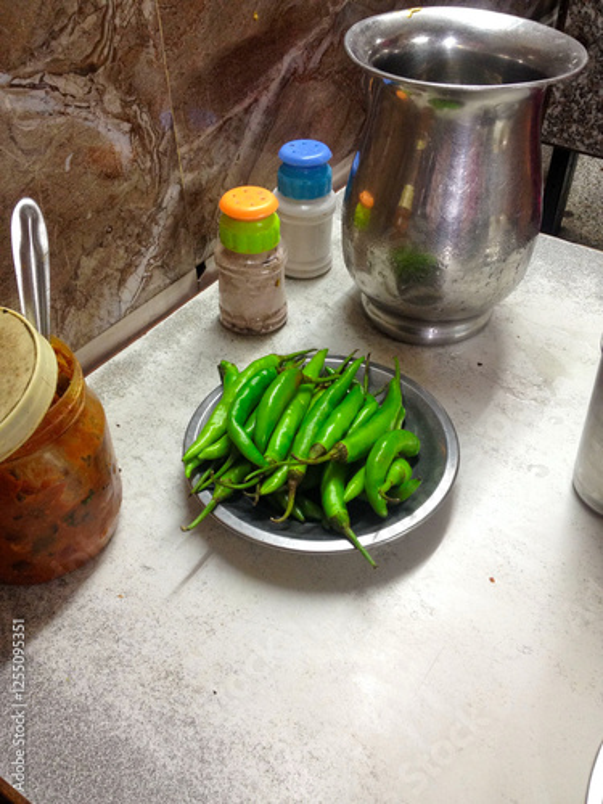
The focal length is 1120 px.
Operator: Estimate depth: the pile of green chili at column 306, row 441. (Unit: cm)
Robot: 61.4
Operator: What's the depth to the metal pitcher at column 449, row 164? (Unit: cm)
Robot: 63.8
Operator: Find the depth of the spoon in jar at column 31, row 264. (Unit: cm)
Robot: 58.0
Operator: depth from camera for the green chili pepper at column 315, row 423
(Unit: cm)
Robot: 62.5
Operator: Report the point-to-point distance between the metal pitcher at column 449, row 164 and the green chili pepper at column 315, row 423. (Unit: cm)
Robot: 16.7
